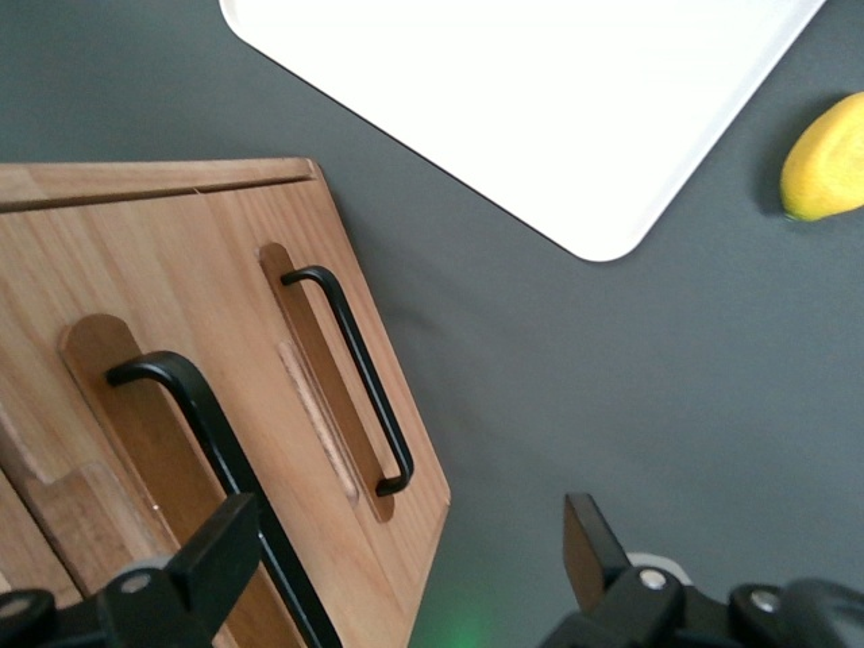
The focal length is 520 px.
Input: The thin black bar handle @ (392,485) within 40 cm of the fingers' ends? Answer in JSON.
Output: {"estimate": true}
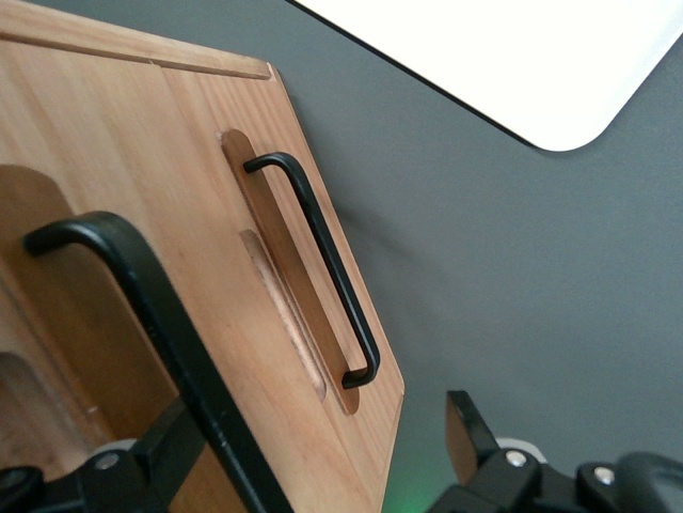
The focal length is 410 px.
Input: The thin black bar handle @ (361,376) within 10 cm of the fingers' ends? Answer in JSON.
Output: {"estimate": false}
